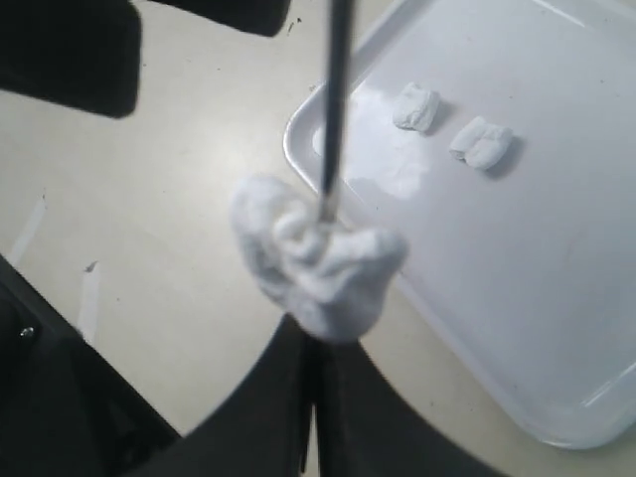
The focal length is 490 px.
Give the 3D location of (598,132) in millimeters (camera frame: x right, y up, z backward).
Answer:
(149, 45, -261)

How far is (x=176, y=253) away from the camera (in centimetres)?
37.3

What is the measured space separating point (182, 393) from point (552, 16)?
335 mm

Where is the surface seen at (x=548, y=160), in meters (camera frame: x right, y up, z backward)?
(0.126, 0.031, -0.269)

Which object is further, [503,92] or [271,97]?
[271,97]

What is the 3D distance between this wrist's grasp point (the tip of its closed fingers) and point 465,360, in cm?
17.0

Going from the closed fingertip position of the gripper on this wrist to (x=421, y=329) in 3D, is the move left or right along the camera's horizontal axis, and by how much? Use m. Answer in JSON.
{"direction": "right", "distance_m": 0.060}

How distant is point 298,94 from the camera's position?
35.9 cm

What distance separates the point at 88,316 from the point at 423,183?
0.286 m

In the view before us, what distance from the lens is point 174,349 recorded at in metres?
0.353

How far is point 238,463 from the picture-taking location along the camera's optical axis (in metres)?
0.060

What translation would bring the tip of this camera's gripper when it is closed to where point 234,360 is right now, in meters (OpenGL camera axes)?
(-0.055, -0.064, -0.209)

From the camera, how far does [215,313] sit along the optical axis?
344 mm

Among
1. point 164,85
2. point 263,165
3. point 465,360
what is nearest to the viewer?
point 465,360

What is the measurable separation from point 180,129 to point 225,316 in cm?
16.2

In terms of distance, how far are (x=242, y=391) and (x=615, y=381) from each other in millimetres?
220

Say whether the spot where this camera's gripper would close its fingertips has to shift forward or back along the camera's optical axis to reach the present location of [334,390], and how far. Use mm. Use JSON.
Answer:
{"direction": "back", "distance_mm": 38}

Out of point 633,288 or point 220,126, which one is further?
point 220,126

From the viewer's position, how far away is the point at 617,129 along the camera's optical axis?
257 mm

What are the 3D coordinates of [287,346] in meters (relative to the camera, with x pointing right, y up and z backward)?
(-0.006, -0.026, -0.097)

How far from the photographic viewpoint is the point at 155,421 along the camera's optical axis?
0.352m

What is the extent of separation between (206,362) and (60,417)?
0.458ft

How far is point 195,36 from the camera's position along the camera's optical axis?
423 mm

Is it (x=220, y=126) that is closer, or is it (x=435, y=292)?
(x=435, y=292)

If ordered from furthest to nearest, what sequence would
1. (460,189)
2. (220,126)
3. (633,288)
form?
(220,126) > (460,189) > (633,288)

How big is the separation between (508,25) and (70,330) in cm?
38.7

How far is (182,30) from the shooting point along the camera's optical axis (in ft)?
1.423
